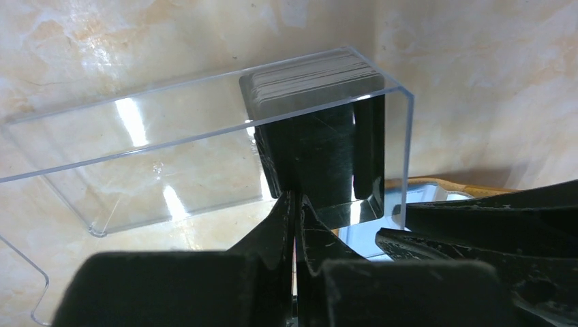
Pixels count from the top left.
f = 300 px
dark credit cards (x, y) = (313,75)
